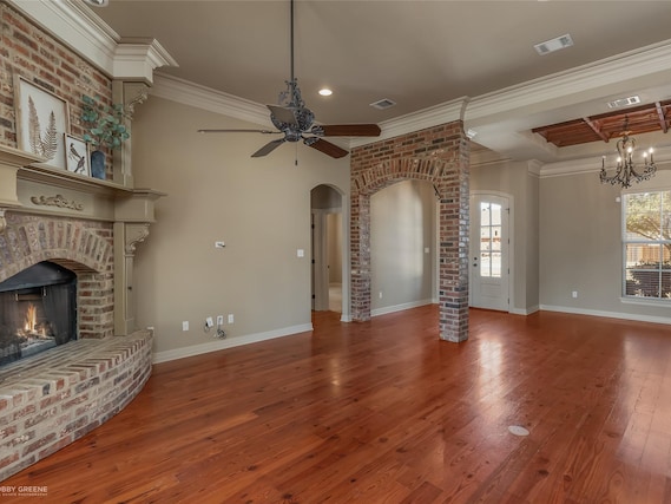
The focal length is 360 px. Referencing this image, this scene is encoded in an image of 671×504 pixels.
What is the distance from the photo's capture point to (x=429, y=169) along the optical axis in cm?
505

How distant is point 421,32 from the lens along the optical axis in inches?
121

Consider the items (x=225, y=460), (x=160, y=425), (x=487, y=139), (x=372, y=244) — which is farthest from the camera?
(x=372, y=244)

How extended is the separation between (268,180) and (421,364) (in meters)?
3.06

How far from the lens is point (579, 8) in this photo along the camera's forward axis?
274cm

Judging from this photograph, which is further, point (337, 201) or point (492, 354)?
point (337, 201)

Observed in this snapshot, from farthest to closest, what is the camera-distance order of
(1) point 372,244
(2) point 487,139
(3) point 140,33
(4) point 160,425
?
(1) point 372,244 > (2) point 487,139 > (3) point 140,33 > (4) point 160,425

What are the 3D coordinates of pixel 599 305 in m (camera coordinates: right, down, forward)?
(4.84, 0.97, 6.50)

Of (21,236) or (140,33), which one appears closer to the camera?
(21,236)

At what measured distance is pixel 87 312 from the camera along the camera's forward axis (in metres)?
3.14

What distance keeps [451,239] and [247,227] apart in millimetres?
2722

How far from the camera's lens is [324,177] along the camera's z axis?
5670 mm

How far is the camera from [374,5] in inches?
107

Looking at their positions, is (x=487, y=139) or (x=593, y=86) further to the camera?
(x=487, y=139)

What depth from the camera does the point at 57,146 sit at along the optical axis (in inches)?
104

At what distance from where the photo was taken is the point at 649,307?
19.7 feet

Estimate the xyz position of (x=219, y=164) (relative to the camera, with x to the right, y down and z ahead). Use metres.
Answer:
(-1.42, -1.07, 4.42)

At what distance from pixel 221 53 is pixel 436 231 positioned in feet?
19.4

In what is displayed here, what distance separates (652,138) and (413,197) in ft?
13.1

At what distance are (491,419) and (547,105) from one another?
343 centimetres

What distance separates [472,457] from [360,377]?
149cm

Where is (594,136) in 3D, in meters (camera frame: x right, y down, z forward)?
(4.37, -1.94, 5.98)

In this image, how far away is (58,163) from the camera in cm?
268
